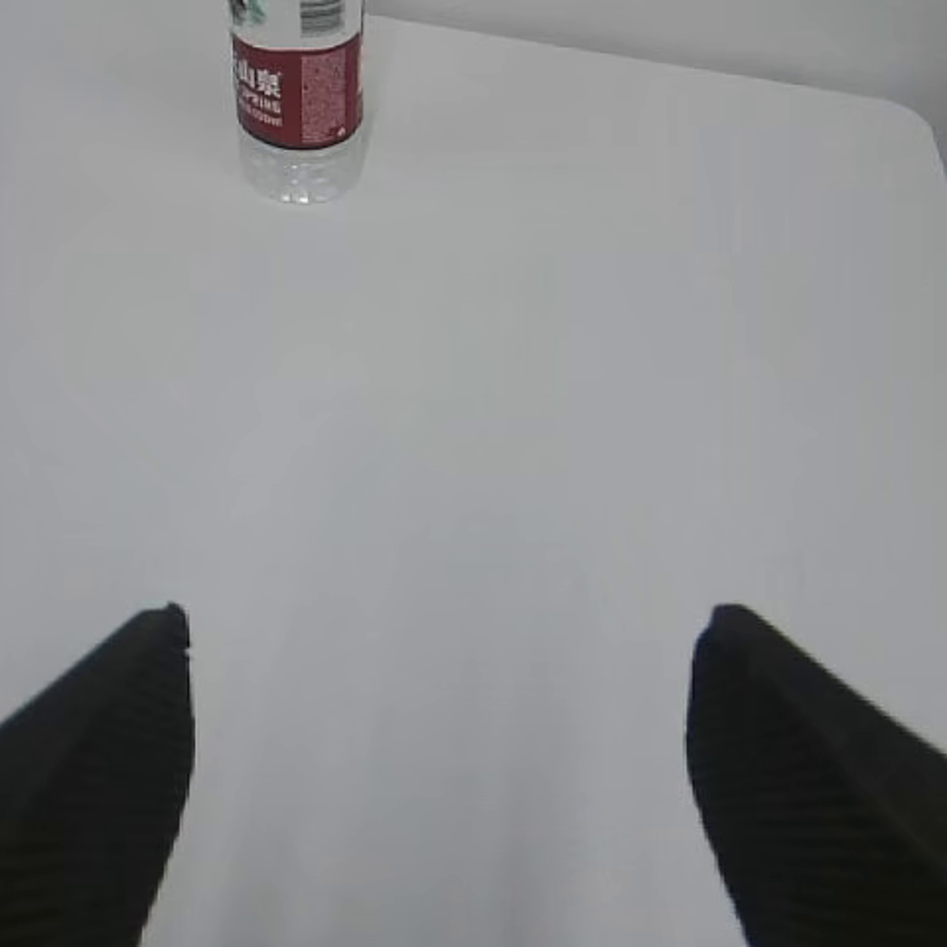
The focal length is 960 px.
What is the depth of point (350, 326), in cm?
45.6
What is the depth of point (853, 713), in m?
0.090
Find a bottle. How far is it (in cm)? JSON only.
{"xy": [294, 48], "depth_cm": 43.6}
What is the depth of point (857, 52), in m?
0.622
